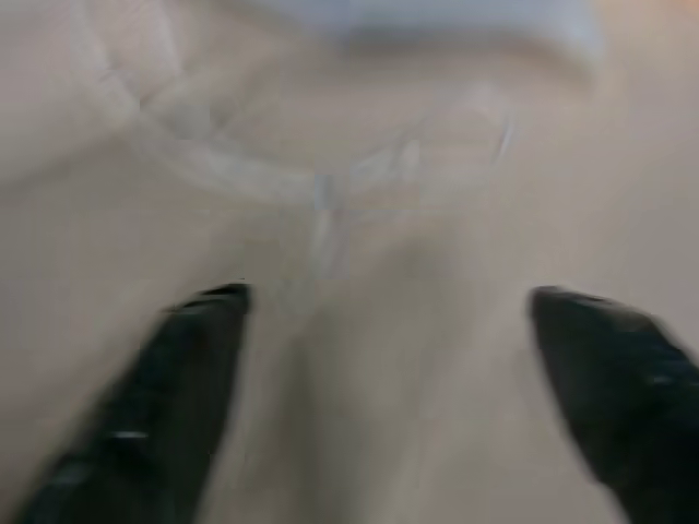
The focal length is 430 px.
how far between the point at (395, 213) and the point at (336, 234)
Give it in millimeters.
23 mm
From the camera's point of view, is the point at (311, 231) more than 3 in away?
Yes
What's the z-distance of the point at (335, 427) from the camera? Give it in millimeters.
113 mm
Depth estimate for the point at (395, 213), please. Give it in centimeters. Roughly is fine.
15 cm
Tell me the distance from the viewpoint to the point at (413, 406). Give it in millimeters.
117 mm
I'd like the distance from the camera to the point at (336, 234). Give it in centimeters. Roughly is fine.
15 cm
